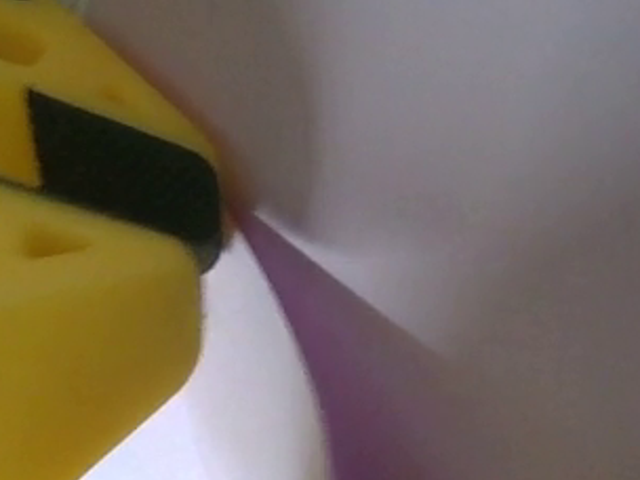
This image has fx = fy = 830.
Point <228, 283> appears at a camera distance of 4.0 inches.
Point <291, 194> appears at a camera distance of 3.6 inches.
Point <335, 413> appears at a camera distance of 3.8 inches.
